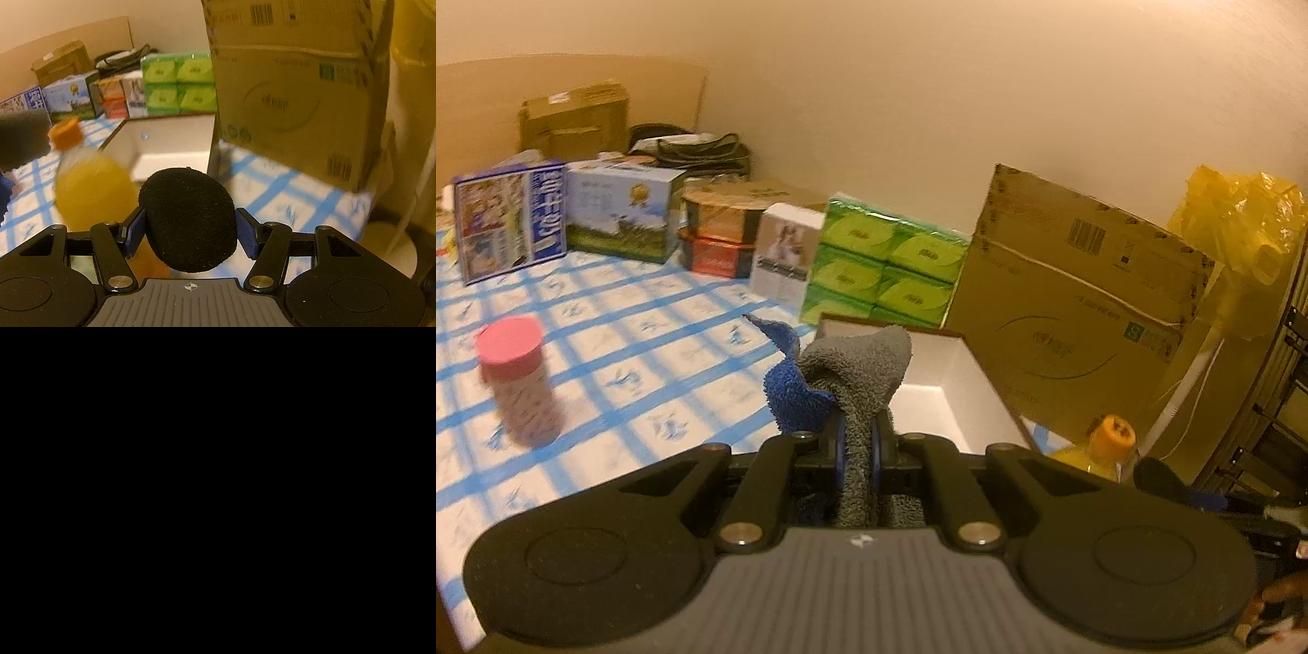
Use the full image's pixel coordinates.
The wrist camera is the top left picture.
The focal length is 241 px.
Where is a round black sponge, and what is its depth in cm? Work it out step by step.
Position in the image: (187, 215)
Endpoints: (177, 167), (202, 272)
Size in the image = sqrt((202 - 177)**2 + (272 - 167)**2) = 108 px
True size ~ 5.7 cm
Distance from the camera = focal length * true size / size in the image = 241 * 5.7 / 108 = 12.7 cm
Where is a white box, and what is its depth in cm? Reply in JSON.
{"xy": [166, 138], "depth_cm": 64.0}
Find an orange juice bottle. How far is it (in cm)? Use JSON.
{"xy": [89, 183], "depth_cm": 19.3}
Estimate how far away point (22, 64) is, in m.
1.417
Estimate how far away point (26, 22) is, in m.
1.346
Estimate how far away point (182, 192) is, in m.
0.125
